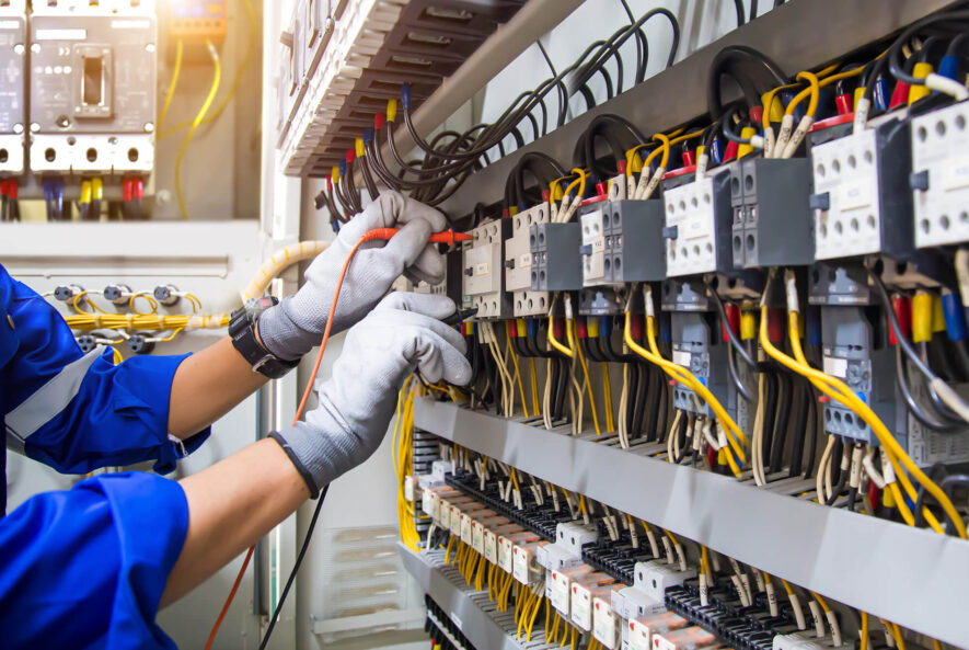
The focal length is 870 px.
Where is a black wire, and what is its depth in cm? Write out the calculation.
Pixel: (295, 569)
Opposite edges: (262, 648), (327, 483)
Apparent size = √((327 − 262)² + (648 − 483)²) = 177 px
Actual size ≈ 16.4 cm
Distance from the camera = focal length × actual size / apparent size = 870 × 16.4 / 177 = 80.6 cm
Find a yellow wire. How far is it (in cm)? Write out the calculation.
Pixel: (869, 420)
Opposite edges: (762, 306), (964, 538)
Apparent size = √((964 − 762)² + (538 − 306)²) = 308 px
Actual size ≈ 18.4 cm
Distance from the camera = focal length × actual size / apparent size = 870 × 18.4 / 308 = 52.0 cm
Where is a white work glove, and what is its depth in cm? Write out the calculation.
Pixel: (373, 383)
Opposite edges: (299, 470), (448, 299)
Apparent size = √((448 − 299)² + (470 − 299)²) = 227 px
Actual size ≈ 17.8 cm
Distance from the camera = focal length × actual size / apparent size = 870 × 17.8 / 227 = 68.2 cm
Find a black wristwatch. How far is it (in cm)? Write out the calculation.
Pixel: (252, 343)
Opposite edges: (242, 307), (274, 378)
Apparent size = √((274 − 242)² + (378 − 307)²) = 78 px
Actual size ≈ 7.7 cm
Distance from the camera = focal length × actual size / apparent size = 870 × 7.7 / 78 = 85.9 cm
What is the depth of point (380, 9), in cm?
64.3
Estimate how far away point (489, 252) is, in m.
0.845
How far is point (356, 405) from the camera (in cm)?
65.9
